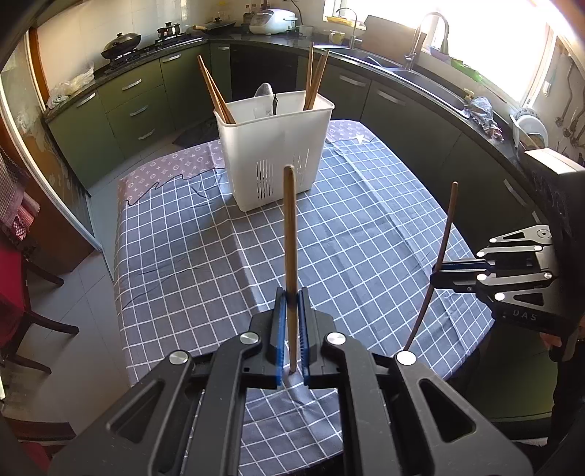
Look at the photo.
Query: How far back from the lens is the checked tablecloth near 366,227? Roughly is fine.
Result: Approximately 34 centimetres.
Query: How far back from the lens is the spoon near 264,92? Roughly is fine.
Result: Approximately 24 centimetres.
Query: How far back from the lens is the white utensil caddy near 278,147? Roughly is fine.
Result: Approximately 26 centimetres.
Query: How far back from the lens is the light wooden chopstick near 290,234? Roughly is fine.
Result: Approximately 11 centimetres.
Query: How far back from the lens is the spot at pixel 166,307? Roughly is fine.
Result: Approximately 25 centimetres.
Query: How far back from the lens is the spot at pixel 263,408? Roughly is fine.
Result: Approximately 20 centimetres.
